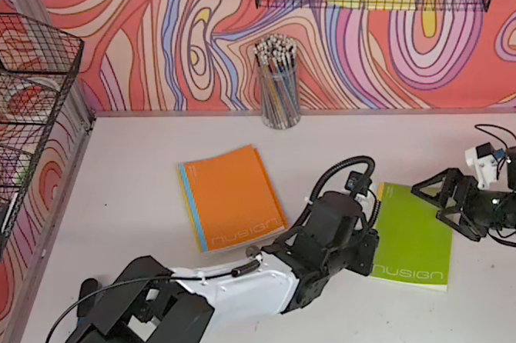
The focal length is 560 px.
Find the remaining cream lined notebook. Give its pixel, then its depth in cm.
(231, 198), 105.5 cm
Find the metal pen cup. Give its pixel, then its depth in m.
(279, 71), 1.089 m
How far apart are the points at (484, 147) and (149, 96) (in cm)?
72.1
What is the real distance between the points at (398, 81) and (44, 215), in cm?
76.4
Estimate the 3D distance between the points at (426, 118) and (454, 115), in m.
0.062
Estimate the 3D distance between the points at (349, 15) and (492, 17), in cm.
27.7
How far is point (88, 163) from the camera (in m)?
1.157
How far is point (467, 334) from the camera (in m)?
0.914
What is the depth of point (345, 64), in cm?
117.9
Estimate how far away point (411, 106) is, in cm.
125.9
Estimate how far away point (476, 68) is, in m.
1.176
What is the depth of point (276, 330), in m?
0.919
